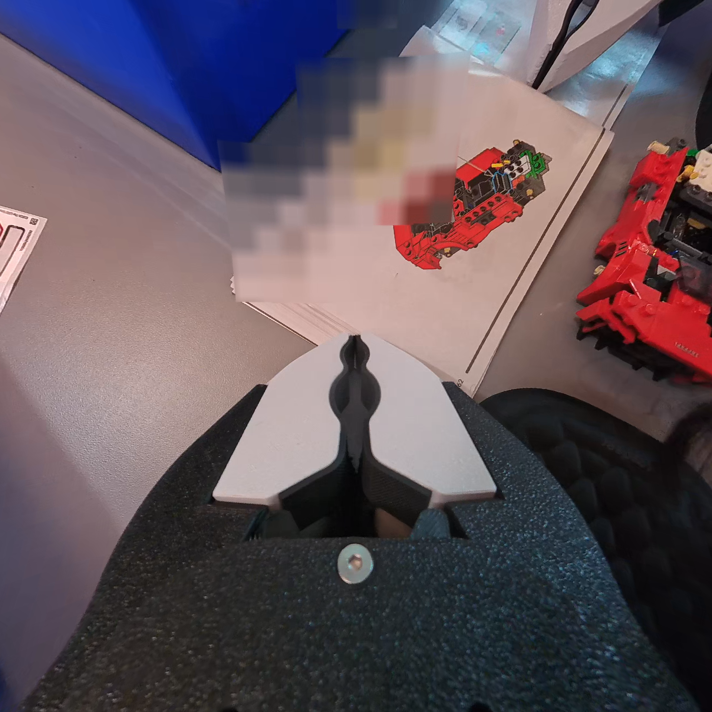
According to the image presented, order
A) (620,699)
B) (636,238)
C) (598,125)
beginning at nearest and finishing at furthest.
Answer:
(620,699) → (636,238) → (598,125)

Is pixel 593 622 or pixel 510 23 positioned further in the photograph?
pixel 510 23

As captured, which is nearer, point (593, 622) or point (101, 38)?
point (593, 622)

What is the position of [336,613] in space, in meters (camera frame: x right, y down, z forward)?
(-0.003, 0.038, 0.044)

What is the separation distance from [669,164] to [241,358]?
237 millimetres

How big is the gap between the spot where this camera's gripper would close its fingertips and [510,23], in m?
0.232

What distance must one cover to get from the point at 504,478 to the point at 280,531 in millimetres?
49

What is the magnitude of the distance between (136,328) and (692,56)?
37.8 centimetres

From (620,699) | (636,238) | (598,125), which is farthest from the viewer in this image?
(598,125)

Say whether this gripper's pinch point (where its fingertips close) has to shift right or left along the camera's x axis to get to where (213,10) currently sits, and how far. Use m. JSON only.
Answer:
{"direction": "left", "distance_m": 0.049}

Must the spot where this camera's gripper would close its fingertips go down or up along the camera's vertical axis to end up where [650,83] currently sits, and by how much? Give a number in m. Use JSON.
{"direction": "up", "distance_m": 0.164}

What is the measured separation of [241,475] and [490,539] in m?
0.054

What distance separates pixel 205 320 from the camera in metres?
0.145

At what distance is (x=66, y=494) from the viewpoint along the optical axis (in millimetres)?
127

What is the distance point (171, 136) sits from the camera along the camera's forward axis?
153 mm

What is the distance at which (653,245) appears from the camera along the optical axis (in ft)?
0.497

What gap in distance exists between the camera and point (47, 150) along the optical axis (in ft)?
0.513

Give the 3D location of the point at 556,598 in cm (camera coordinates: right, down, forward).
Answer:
(3.0, 3.7, 4.5)

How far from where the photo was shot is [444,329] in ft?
0.494

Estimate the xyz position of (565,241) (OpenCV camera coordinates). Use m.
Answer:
(0.116, -0.064, 0.166)

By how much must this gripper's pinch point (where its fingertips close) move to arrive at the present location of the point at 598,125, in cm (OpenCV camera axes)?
(14.4, -12.8, 3.2)

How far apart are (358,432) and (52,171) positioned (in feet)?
0.676

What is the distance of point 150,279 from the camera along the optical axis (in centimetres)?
14.7

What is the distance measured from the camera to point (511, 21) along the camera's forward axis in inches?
7.54

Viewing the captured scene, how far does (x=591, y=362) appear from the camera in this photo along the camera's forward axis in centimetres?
15.3

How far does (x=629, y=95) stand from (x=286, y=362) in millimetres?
266

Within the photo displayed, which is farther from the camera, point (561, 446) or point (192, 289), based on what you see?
point (192, 289)
